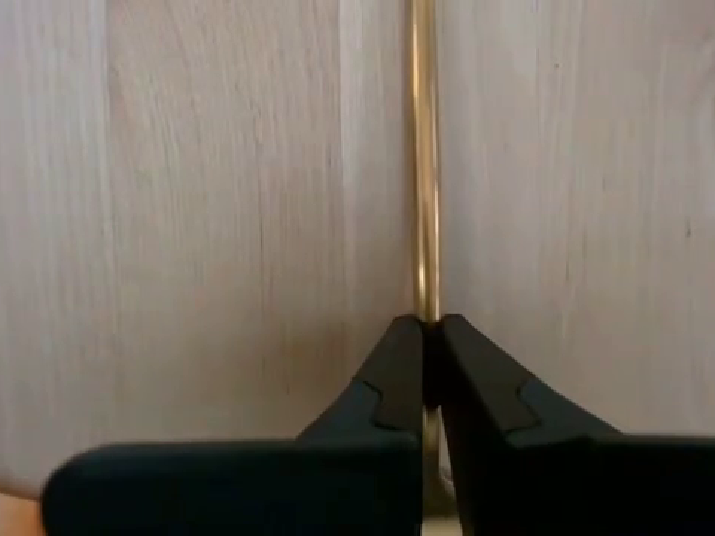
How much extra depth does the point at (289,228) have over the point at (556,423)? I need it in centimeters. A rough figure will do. 3 centimeters.
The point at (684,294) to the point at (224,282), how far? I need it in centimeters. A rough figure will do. 9 centimeters.
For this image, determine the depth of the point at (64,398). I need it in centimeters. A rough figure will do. 9 centimeters.
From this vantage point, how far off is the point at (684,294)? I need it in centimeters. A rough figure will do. 10 centimeters.
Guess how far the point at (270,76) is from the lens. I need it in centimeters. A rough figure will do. 9 centimeters.
